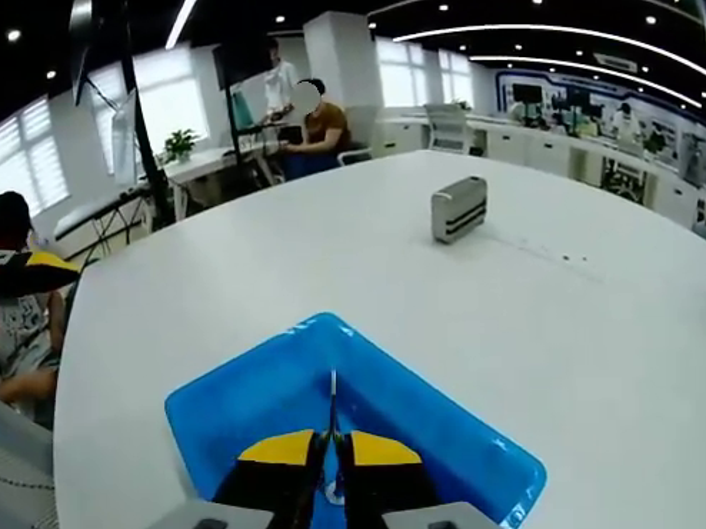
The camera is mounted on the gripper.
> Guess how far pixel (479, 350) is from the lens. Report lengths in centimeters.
22.2 cm
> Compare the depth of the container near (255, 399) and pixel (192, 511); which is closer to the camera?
Pixel (192, 511)
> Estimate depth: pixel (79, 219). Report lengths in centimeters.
47.0 cm
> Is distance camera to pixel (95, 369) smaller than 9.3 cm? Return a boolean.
False
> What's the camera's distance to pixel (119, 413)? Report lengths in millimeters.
175 mm
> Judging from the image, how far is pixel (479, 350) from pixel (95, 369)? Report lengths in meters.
0.378 m
